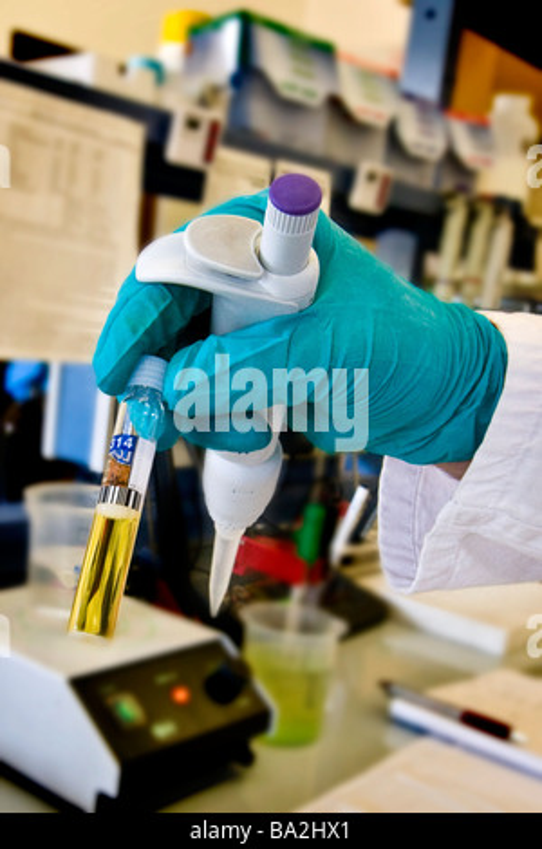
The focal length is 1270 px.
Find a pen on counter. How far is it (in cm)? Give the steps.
Location: (456, 712)
Edge pixels: (380, 683), (526, 739)
Apparent span = √((526 - 380)² + (739 - 683)²) = 156 px
Real span ≈ 12.8 cm
Distance = focal length × real span / apparent span = 1270 × 12.8 / 156 = 104.2 cm
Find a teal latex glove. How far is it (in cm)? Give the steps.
Location: (329, 338)
Edge pixels: (109, 324), (503, 378)
Apparent span = √((503 - 109)² + (378 - 324)²) = 398 px
Real span ≈ 17.0 cm
Distance = focal length × real span / apparent span = 1270 × 17.0 / 398 = 54.2 cm
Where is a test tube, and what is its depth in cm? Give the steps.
Location: (120, 503)
Edge pixels: (91, 633), (152, 358)
Apparent span = √((152 - 91)² + (633 - 358)²) = 282 px
Real span ≈ 11.0 cm
Distance = focal length × real span / apparent span = 1270 × 11.0 / 282 = 49.5 cm
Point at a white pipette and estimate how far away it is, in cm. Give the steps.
Location: (237, 304)
Edge pixels: (215, 611), (280, 177)
Apparent span = √((280 - 215)² + (611 - 177)²) = 439 px
Real span ≈ 16.8 cm
Distance = focal length × real span / apparent span = 1270 × 16.8 / 439 = 48.6 cm
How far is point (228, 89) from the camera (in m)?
1.29
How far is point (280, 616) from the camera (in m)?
1.17
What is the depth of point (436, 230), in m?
1.53
